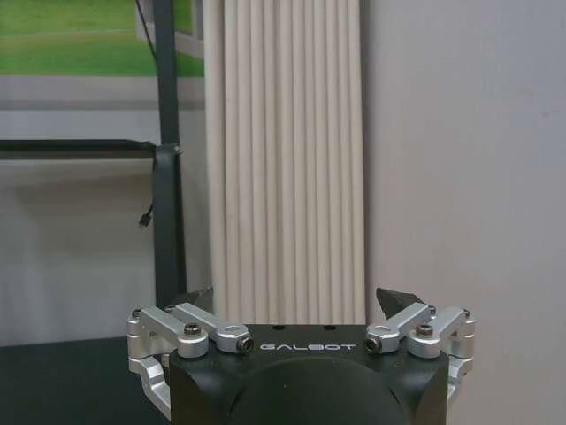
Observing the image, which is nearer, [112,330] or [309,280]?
[309,280]

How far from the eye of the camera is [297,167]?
32.56 inches

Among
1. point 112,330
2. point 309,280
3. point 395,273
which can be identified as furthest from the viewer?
point 112,330

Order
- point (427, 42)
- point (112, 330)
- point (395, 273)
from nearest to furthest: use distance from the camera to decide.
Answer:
point (427, 42)
point (395, 273)
point (112, 330)

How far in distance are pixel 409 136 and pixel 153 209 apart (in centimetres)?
52.8

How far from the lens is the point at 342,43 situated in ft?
2.648

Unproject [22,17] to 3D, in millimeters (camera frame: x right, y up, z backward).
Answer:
(-633, 490, -853)

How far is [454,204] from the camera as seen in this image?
55.3 centimetres

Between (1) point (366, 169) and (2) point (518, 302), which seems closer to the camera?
(2) point (518, 302)

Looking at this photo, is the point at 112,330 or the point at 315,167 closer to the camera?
the point at 315,167

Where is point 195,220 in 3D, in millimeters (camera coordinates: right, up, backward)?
(-229, -13, -960)

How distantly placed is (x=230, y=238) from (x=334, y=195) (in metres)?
0.271

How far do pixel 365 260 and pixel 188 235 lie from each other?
485 millimetres

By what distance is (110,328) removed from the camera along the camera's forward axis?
968mm

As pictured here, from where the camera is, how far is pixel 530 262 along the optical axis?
41.2cm

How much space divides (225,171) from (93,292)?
516mm

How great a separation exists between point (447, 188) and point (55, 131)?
3.059 ft

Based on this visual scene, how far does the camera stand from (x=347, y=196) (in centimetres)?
84.5

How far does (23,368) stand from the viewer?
2.615ft

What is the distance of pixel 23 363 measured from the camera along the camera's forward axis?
818mm

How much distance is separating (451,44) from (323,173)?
0.376m

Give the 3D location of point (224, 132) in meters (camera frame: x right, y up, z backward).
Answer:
(-0.127, 0.194, -0.810)

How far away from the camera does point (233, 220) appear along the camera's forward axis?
2.695 ft
